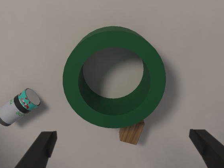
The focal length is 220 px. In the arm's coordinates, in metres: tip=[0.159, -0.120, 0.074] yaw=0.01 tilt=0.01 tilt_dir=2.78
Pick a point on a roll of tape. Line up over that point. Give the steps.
Roll of tape: at (121, 106)
Spot straight below the gripper: (114, 65)
Gap right in the picture ≈ 0.007 m
Gap up in the picture ≈ -0.044 m
Picture right, in the arm's axes = (cos(yaw), sin(yaw)) = (cos(0.01), sin(0.01)) = (1.000, 0.010)
Picture up, in the arm's axes = (-sin(yaw), cos(yaw)) = (-0.010, 1.000)
Move = gap right × picture right + gap up × picture up = 0.007 × (1.000, 0.010) + (-0.044) × (-0.010, 1.000) = (0.007, -0.044) m
Target = tip + move = (0.159, -0.120) + (0.007, -0.044) = (0.166, -0.164) m
Distance to move = √(0.007² + (-0.044)²) = 0.045 m
Lined up already (within 0.02 m)? 0.045 ≥ 0.02, so no
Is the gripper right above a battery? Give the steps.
Battery: at (17, 107)
Spot straight below the gripper: (114, 65)
Gap right in the picture ≈ -0.117 m
Gap up in the picture ≈ -0.045 m
Picture right, in the arm's axes = (cos(yaw), sin(yaw)) = (cos(0.01), sin(0.01)) = (1.000, 0.010)
Picture up, in the arm's axes = (-sin(yaw), cos(yaw)) = (-0.010, 1.000)
Move = gap right × picture right + gap up × picture up = -0.117 × (1.000, 0.010) + (-0.045) × (-0.010, 1.000) = (-0.117, -0.046) m
Target = tip + move = (0.159, -0.120) + (-0.117, -0.046) = (0.042, -0.166) m
Distance to move = √((-0.117)² + (-0.046)²) = 0.126 m
Lined up (within 0.02 m)? 0.126 ≥ 0.02, so no
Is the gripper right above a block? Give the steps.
Block: at (132, 133)
Spot straight below the gripper: (114, 65)
Gap right in the picture ≈ 0.021 m
Gap up in the picture ≈ -0.082 m
Picture right, in the arm's axes = (cos(yaw), sin(yaw)) = (cos(0.01), sin(0.01)) = (1.000, 0.010)
Picture up, in the arm's axes = (-sin(yaw), cos(yaw)) = (-0.010, 1.000)
Move = gap right × picture right + gap up × picture up = 0.021 × (1.000, 0.010) + (-0.082) × (-0.010, 1.000) = (0.022, -0.082) m
Target = tip + move = (0.159, -0.120) + (0.022, -0.082) = (0.181, -0.202) m
Distance to move = √(0.022² + (-0.082)²) = 0.085 m
Lined up (within 0.02 m)? 0.085 ≥ 0.02, so no
